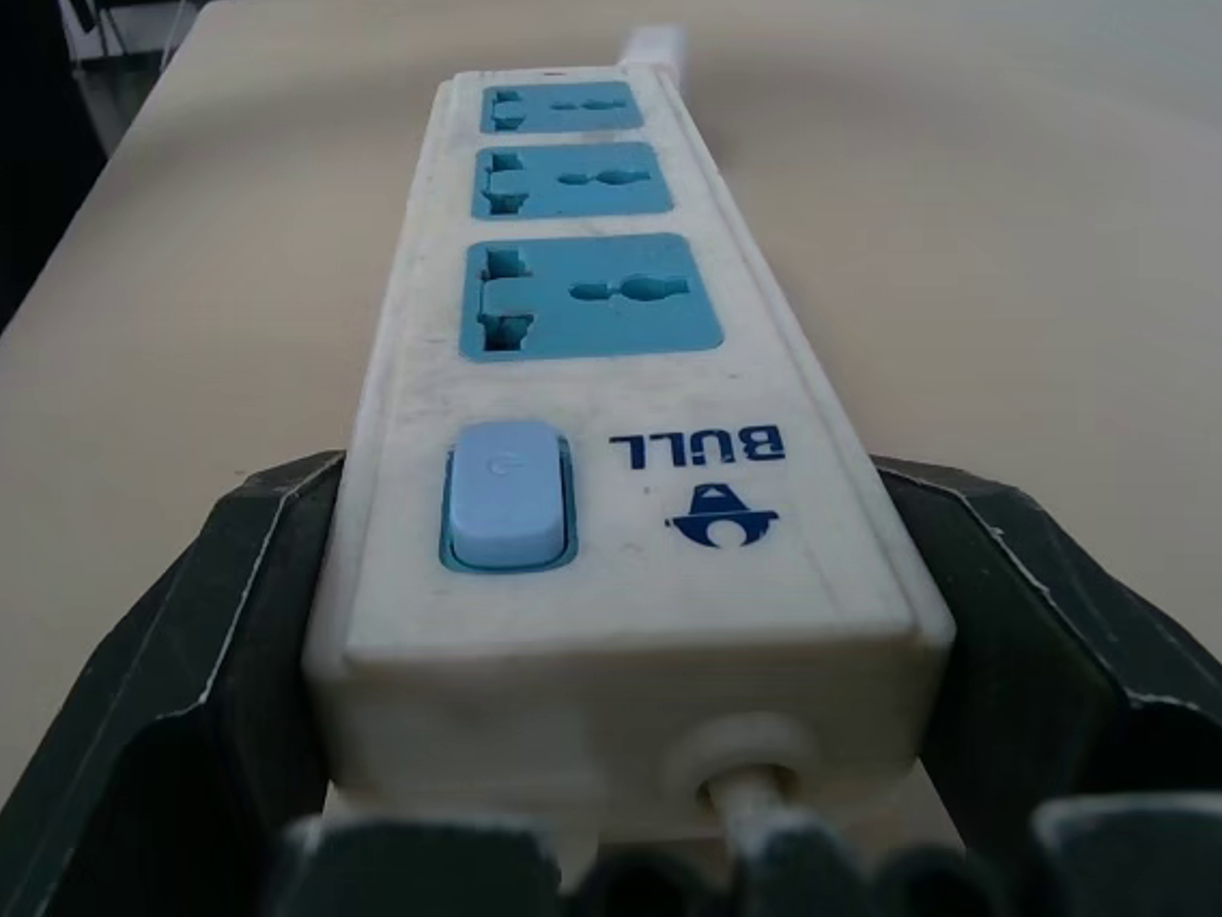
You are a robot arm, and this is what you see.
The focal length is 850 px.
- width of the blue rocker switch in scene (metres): 0.010
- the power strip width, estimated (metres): 0.053
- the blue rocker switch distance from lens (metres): 0.074
